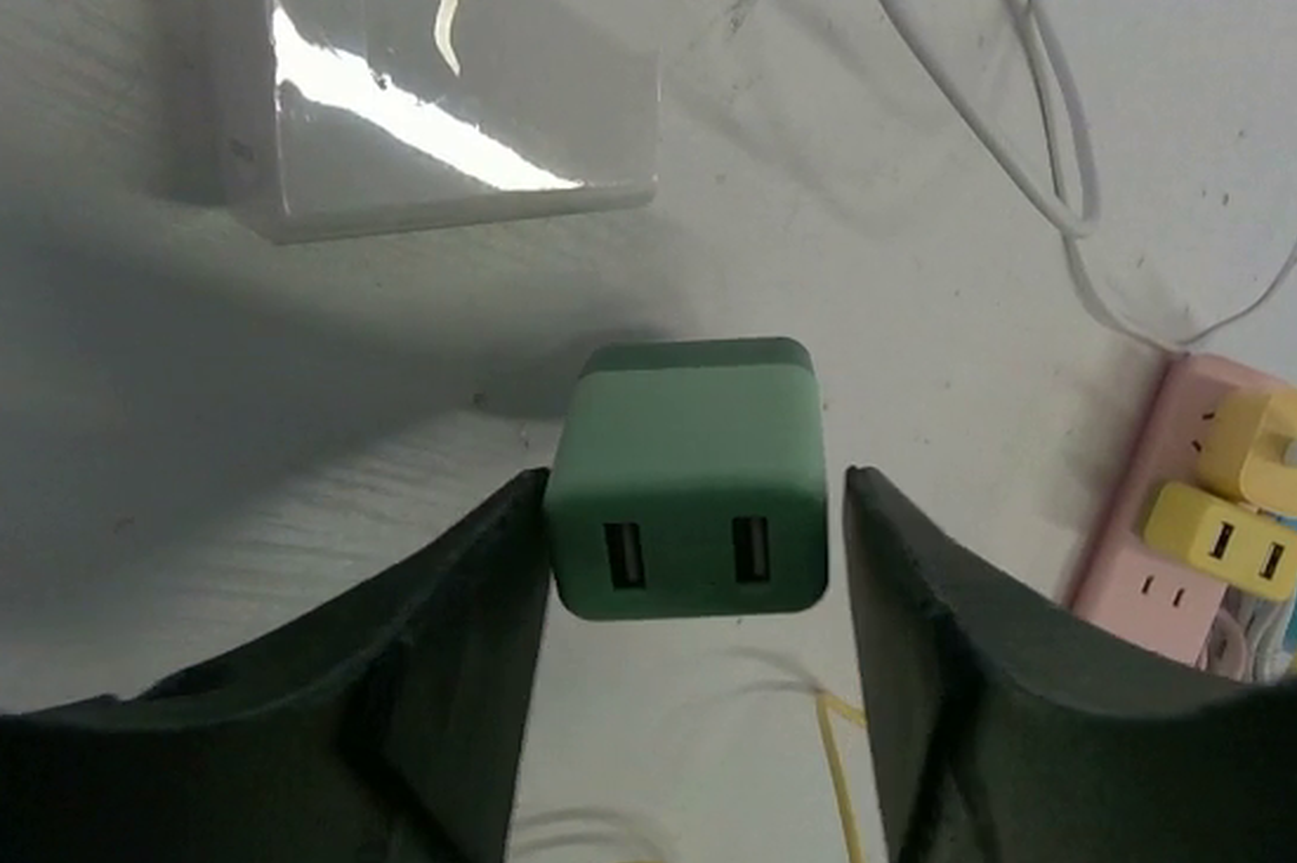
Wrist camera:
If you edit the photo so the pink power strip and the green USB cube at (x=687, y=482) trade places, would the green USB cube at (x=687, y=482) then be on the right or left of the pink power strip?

right

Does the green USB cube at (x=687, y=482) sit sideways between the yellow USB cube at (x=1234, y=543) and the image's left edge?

yes

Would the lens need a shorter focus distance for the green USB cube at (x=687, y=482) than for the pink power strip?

yes

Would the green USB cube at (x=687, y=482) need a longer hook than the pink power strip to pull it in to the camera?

no

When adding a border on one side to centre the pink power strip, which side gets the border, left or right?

right

